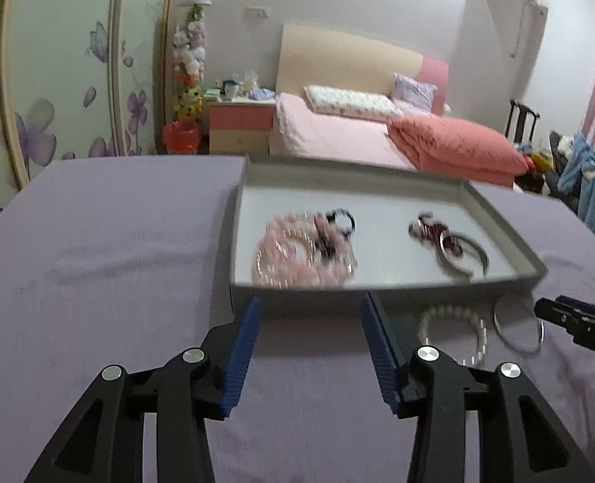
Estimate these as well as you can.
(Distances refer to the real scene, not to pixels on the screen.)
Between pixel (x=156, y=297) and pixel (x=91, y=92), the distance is 120.0 cm.
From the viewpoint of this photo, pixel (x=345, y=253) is 24.2 cm away.
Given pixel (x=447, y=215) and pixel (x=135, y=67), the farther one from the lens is pixel (x=135, y=67).
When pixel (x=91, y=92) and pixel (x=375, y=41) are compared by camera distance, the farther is pixel (x=375, y=41).
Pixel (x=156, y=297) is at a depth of 19.2 cm.
